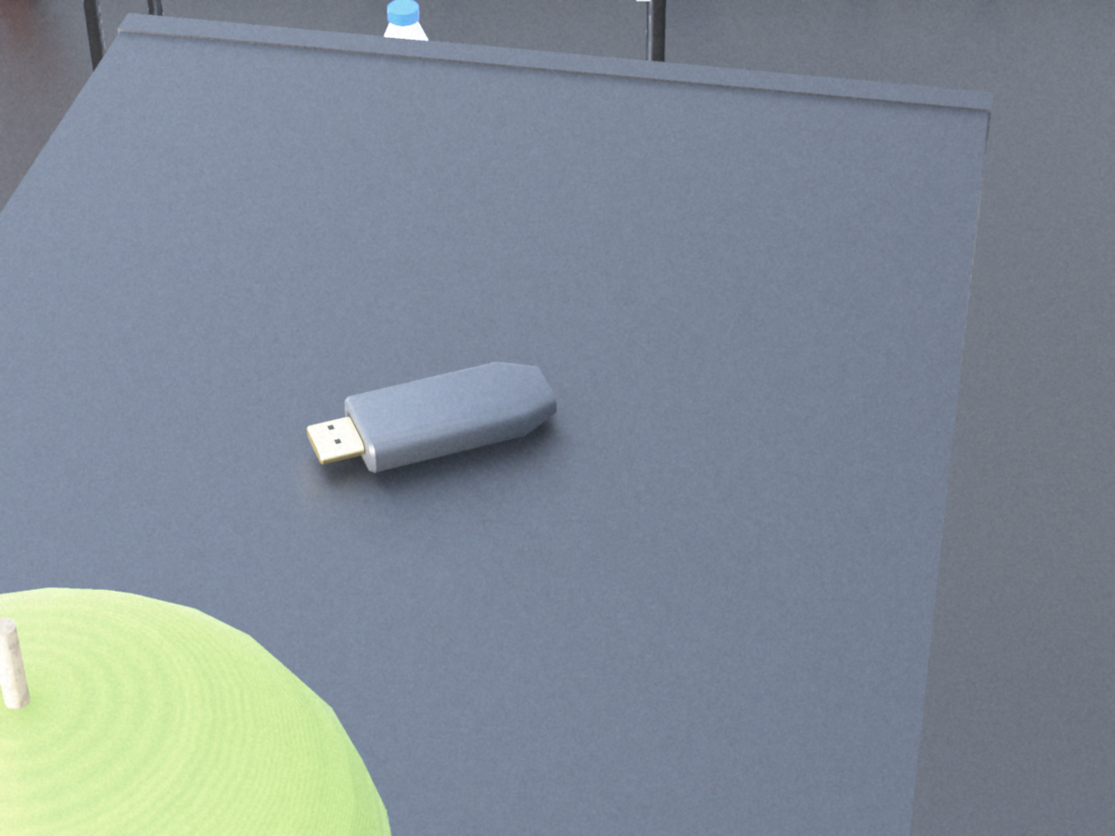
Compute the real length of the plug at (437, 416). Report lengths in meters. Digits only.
0.038
